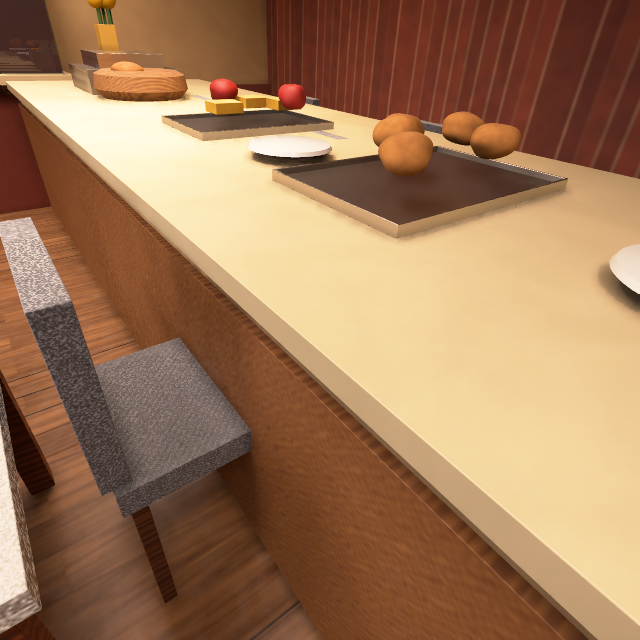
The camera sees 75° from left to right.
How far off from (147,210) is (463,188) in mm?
816

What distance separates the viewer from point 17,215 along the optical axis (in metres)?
3.359

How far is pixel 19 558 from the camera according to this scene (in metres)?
0.482

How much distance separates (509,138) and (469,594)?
1006 millimetres

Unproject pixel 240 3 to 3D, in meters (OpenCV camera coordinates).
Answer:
(-0.772, -3.075, 4.049)

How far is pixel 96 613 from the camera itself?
1101mm

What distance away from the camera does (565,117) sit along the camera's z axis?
2.386m

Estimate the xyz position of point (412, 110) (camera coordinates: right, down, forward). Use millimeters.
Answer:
(709, -1605, 3193)

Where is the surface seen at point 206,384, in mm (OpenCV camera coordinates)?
(-297, 169, 1091)

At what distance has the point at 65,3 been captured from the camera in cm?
330.2

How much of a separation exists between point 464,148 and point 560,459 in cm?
150.3

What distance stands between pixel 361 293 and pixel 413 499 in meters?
0.305

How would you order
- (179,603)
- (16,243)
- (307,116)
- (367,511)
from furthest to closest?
(307,116), (179,603), (16,243), (367,511)

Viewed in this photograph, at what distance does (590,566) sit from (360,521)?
15.30 inches

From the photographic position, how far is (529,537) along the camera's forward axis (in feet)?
1.148

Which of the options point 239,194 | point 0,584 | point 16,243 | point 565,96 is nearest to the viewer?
point 0,584

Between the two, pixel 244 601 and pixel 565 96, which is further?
pixel 565 96

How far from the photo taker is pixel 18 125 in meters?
3.177

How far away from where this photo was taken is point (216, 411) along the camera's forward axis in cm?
101.4

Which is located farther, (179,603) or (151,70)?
(151,70)

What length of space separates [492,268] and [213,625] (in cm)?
112.1

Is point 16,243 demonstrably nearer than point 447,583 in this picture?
No

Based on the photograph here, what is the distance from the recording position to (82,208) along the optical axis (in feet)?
6.626
